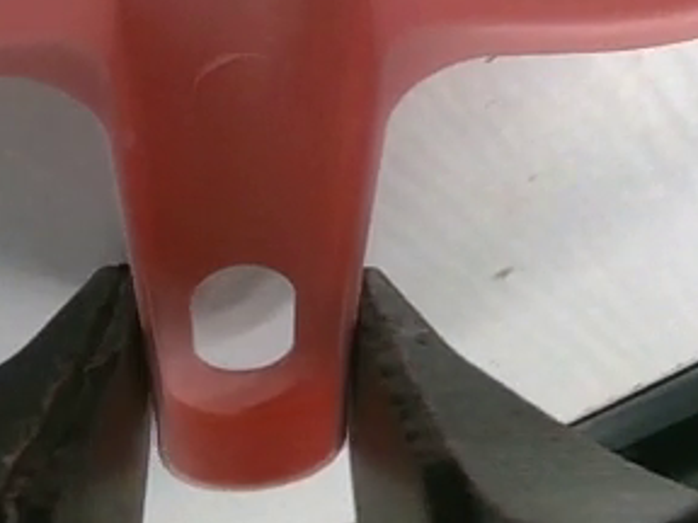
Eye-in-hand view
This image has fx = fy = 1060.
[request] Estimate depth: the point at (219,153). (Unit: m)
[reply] 0.105 meters
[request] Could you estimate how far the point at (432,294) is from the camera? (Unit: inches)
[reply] 6.3 inches
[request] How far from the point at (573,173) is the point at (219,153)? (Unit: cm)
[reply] 5.8 centimeters
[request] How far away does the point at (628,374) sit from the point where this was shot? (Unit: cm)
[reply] 18.0 centimeters
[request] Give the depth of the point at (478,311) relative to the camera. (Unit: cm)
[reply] 16.4 centimeters
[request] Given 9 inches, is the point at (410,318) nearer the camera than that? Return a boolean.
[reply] True
